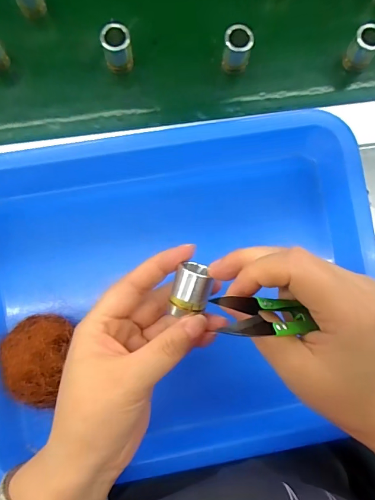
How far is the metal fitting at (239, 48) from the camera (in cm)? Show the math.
Opposite edges: (240, 23), (235, 72)
True size ~ 4.2 cm
Size in pixels = sqrt((240 - 235)**2 + (72 - 23)**2) = 49 px
Focal length ~ 360 px
Depth = focal length * true size / size in pixels = 360 * 4.2 / 49 = 30.9 cm
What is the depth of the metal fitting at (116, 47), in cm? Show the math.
Opposite edges: (112, 22), (120, 73)
True size ~ 4.4 cm
Size in pixels = sqrt((120 - 112)**2 + (73 - 22)**2) = 52 px
Depth = focal length * true size / size in pixels = 360 * 4.4 / 52 = 30.5 cm
